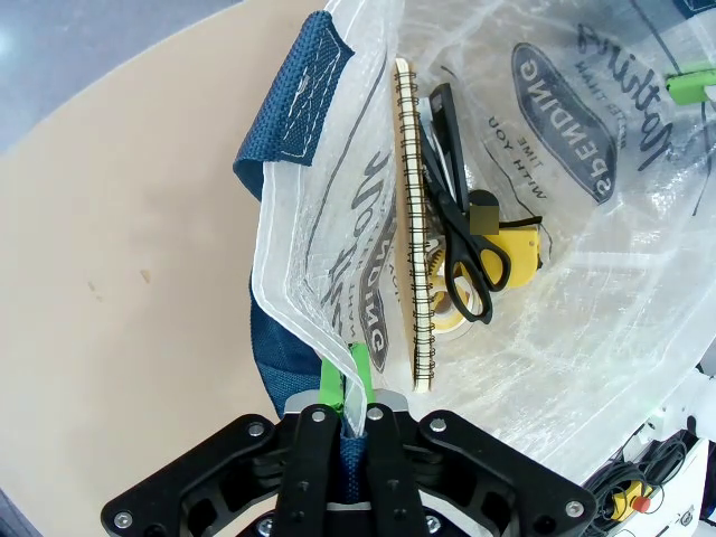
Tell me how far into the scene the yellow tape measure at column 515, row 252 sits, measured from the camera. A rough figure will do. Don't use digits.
thirty-four centimetres
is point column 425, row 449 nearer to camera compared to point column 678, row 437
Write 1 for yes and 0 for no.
1
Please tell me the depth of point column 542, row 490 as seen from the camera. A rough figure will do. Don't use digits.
eight centimetres
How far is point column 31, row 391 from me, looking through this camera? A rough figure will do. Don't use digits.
thirty-two centimetres
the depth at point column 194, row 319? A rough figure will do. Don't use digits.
thirty-five centimetres
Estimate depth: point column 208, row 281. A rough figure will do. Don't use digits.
thirty-five centimetres
